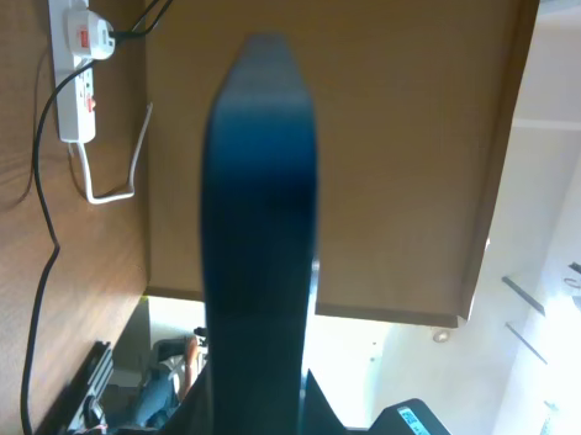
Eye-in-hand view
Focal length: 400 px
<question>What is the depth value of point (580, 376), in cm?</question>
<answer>~231.5 centimeters.</answer>
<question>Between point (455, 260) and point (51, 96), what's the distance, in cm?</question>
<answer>~86.1 centimeters.</answer>
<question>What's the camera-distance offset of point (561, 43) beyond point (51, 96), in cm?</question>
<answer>~158.5 centimeters.</answer>
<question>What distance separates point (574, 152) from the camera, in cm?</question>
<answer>~242.0 centimeters.</answer>
